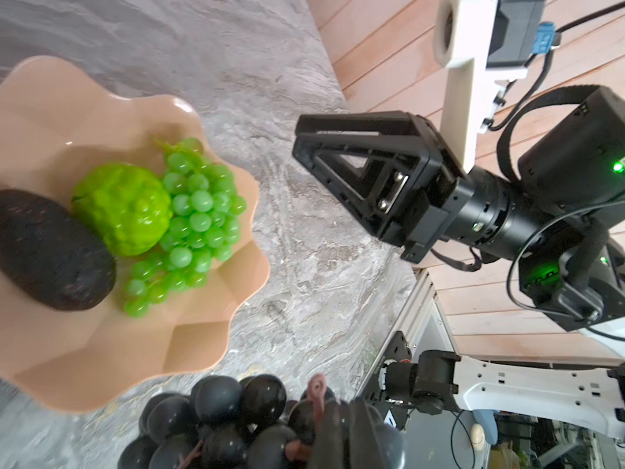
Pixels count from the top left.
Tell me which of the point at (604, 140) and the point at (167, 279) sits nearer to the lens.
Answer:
point at (604, 140)
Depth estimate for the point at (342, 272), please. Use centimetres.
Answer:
53
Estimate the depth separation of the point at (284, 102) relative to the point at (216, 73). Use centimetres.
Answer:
8
